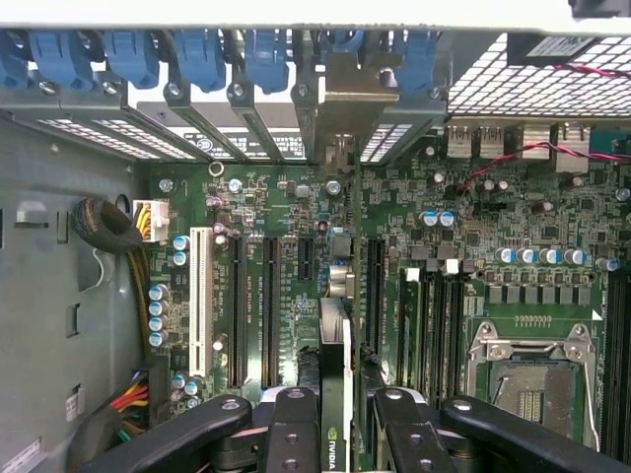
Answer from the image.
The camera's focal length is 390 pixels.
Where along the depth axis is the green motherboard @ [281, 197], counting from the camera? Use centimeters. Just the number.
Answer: 23.2
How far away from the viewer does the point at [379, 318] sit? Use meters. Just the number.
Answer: 0.231
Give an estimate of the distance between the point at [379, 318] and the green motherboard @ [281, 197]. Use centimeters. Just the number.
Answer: 9.3
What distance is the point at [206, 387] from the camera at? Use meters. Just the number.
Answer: 0.235
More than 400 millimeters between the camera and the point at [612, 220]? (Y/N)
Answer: N
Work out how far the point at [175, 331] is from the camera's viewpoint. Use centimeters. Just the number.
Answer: 23.4
